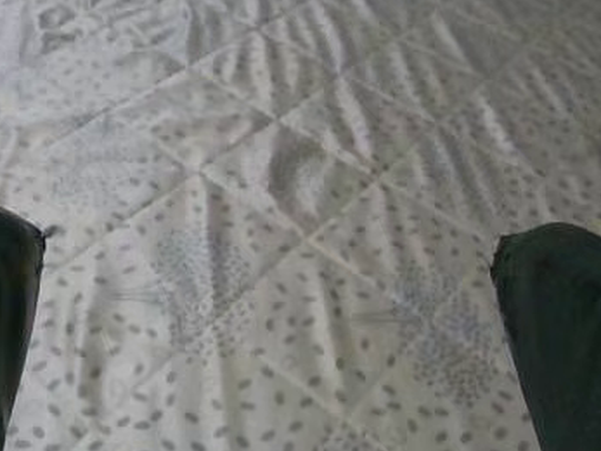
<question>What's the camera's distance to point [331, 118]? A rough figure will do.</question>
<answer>23 inches</answer>
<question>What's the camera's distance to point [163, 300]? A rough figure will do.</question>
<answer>17 inches</answer>
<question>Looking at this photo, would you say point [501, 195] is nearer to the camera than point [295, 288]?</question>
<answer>nope</answer>
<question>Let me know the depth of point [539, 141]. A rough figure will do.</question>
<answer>25 inches</answer>
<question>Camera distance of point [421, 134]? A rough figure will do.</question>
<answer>24 inches</answer>
